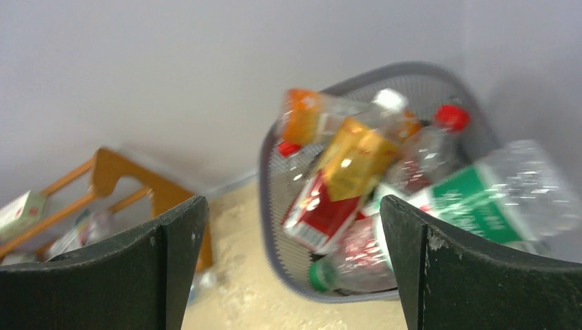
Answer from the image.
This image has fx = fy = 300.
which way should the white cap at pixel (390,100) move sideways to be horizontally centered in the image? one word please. Left.
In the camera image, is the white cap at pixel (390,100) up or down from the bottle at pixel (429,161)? Up.
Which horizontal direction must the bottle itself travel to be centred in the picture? Left.
